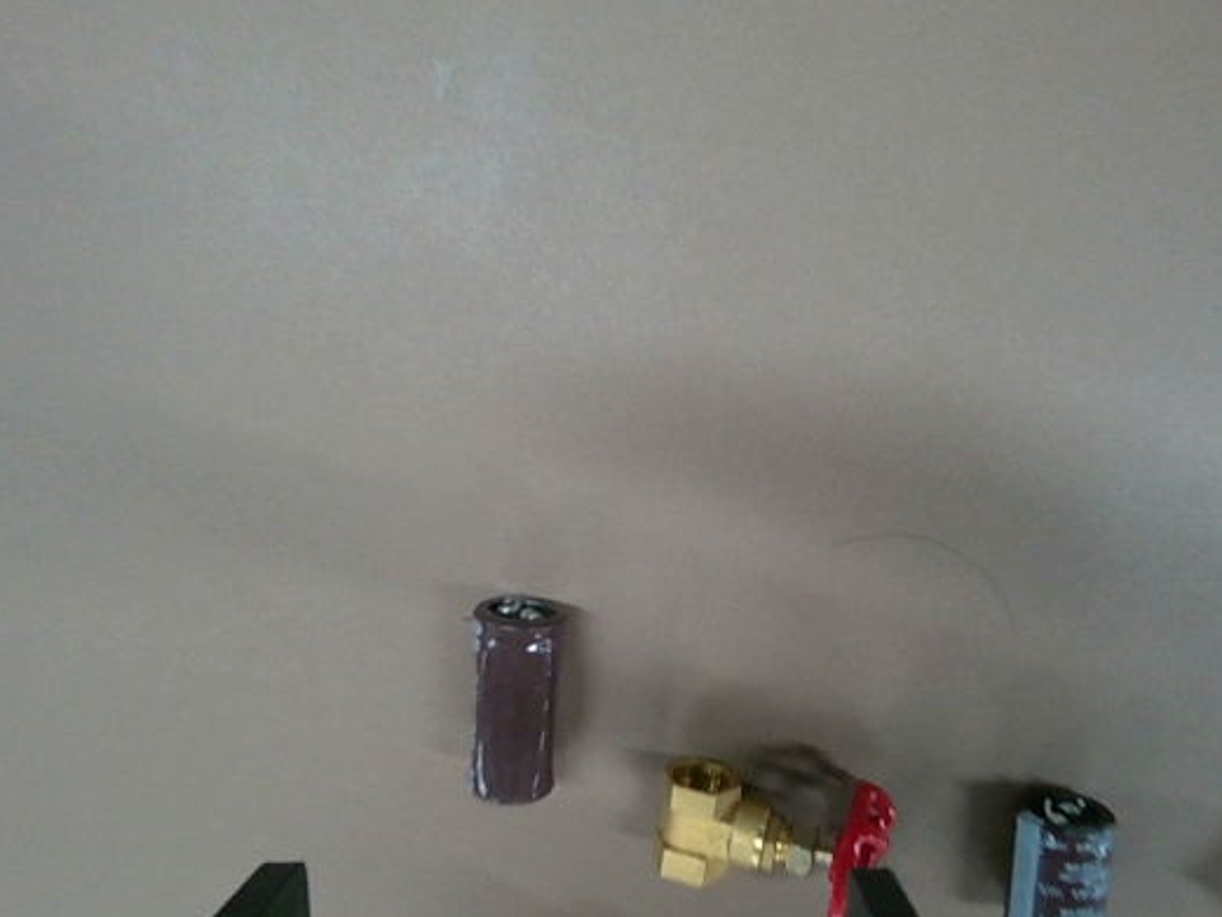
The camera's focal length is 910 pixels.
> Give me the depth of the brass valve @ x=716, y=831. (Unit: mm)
291 millimeters
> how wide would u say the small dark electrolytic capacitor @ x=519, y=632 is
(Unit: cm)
2.4 centimeters
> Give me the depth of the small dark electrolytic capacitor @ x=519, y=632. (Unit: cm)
27.6 centimeters
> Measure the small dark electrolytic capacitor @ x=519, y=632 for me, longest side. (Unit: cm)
6.6 centimeters
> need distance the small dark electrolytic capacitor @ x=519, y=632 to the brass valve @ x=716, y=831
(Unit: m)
0.090 meters
